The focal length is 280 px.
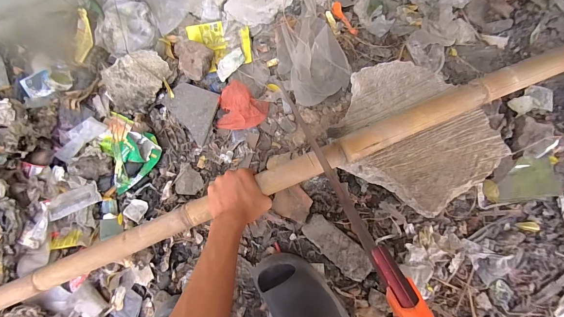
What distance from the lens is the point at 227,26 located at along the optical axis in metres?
0.67

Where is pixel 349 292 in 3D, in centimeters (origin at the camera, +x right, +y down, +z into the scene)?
(13.6, 27.5, 58.3)

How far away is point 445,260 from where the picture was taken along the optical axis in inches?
22.85

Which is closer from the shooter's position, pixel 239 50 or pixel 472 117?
pixel 472 117

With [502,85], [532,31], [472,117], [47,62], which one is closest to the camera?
[502,85]

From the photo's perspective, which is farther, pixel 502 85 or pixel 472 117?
pixel 472 117

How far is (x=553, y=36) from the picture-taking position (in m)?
0.61

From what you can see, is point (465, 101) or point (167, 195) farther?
point (167, 195)

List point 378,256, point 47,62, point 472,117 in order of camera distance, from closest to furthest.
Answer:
1. point 378,256
2. point 472,117
3. point 47,62

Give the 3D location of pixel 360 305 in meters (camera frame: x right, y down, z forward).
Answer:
(0.157, 0.298, 0.581)

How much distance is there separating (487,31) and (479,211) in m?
0.39

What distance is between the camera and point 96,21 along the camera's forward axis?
0.65m

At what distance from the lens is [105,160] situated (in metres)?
0.67

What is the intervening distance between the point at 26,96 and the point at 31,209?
0.28m

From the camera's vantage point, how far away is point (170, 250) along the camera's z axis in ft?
2.03

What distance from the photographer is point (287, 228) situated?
608mm

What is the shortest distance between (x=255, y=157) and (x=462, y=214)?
0.45 meters

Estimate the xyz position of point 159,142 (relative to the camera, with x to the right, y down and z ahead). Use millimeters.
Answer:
(-301, -40, 670)

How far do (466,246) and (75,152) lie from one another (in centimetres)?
90.6

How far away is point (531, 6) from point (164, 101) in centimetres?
84.9

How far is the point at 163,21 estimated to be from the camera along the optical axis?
26.79 inches

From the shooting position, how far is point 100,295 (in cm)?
61.4

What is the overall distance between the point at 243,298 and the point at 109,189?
0.41m
